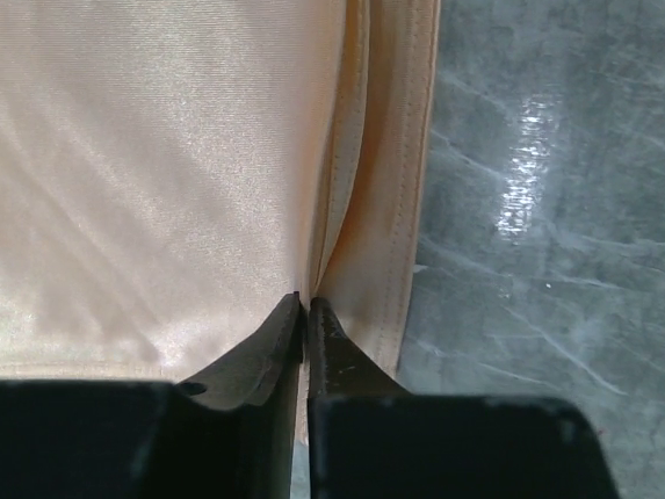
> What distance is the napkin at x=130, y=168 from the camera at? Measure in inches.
6.1 in.
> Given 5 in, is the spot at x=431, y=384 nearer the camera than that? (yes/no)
No.
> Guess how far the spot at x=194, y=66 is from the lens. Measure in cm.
13.7 cm.
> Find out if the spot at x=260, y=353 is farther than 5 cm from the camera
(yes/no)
Yes.
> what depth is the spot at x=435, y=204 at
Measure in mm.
141 mm.
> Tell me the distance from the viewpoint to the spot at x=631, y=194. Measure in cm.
12.9 cm.
